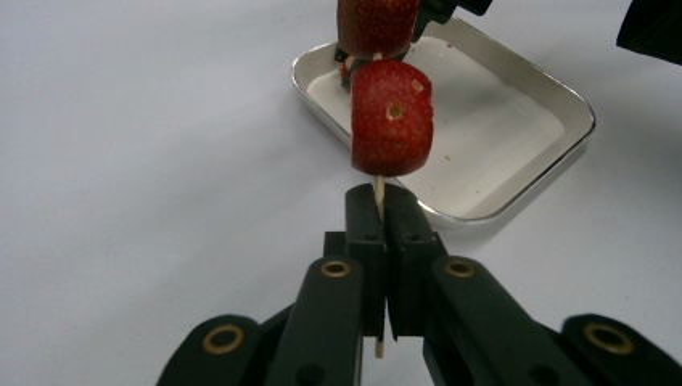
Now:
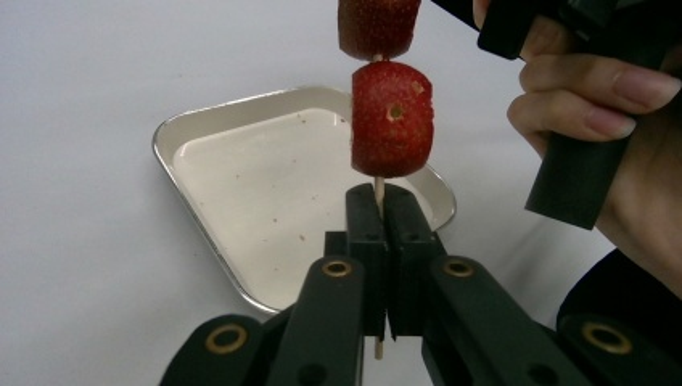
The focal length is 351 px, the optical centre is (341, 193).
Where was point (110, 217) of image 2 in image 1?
[269, 154]
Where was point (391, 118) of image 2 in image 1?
moved
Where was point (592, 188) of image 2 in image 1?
out of view
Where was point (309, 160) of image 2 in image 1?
hidden
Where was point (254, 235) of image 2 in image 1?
hidden
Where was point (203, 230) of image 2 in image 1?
hidden
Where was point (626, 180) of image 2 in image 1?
out of view
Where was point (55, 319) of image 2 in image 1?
[258, 240]
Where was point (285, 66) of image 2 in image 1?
out of view
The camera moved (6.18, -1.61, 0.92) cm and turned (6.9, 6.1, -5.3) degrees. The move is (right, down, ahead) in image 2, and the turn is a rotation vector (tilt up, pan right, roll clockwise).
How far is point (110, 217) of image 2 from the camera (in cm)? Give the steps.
Match in image 1: (269, 154)
Lens distortion: small
With the camera's turn undone = (269, 154) rotated by (-6.9, -6.1, 5.3) degrees = (232, 188)
Disparity in x = 232 - 110 = 122 px
Pixels from centre = 232 - 341 = -109 px
Depth = (focal length * move right - pixels from centre * move ahead) / disparity = (351 * 6.18 - (-109) * 0.92) / 122 = (2169.18 - (-100.28)) / 122 = 2269.46 / 122 = 18.6 cm
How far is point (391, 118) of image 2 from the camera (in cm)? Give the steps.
Match in image 1: it moved, so can't triangulate
Depth by eye ~ 8.3 cm
